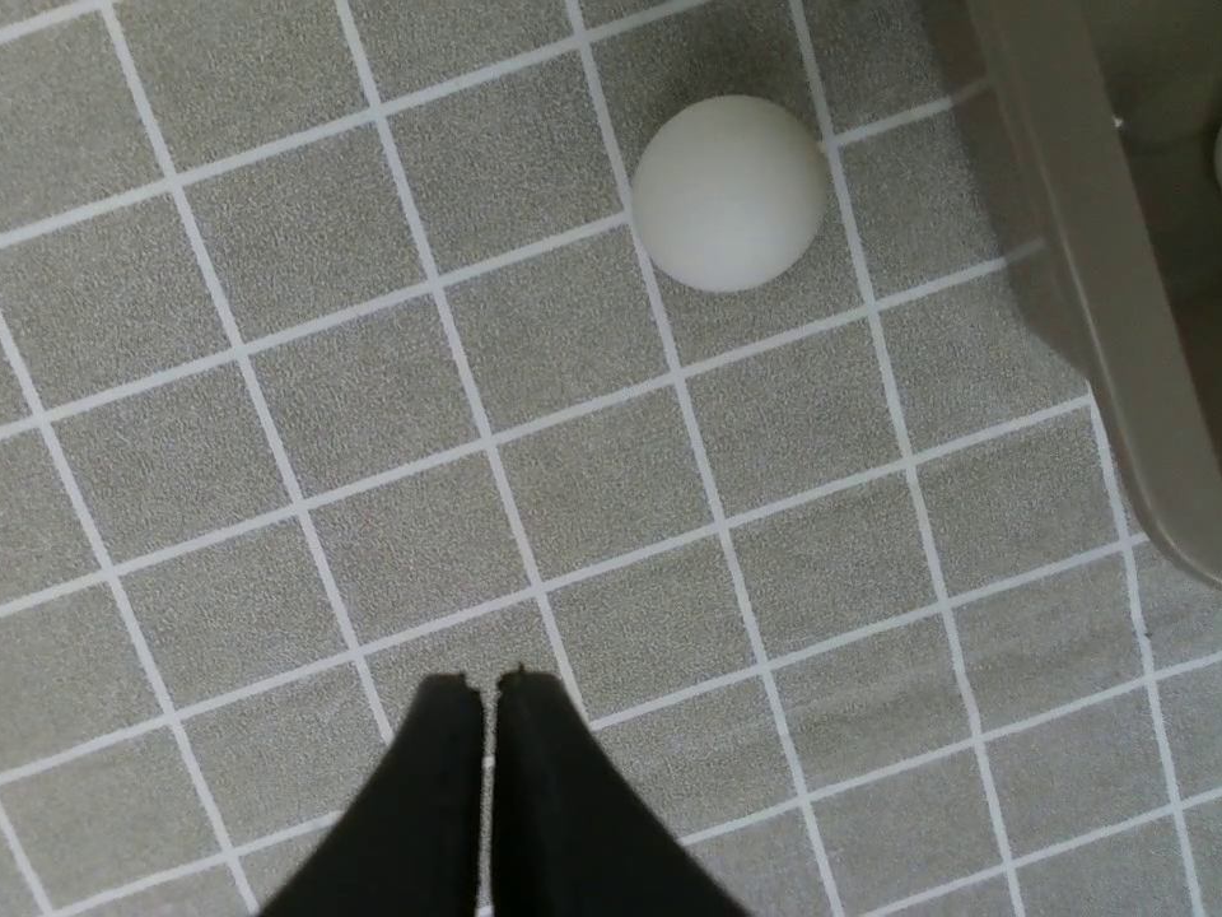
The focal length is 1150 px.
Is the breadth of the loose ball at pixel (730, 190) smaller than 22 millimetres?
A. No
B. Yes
A. No
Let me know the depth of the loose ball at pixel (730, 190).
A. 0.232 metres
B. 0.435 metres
A. 0.232 metres
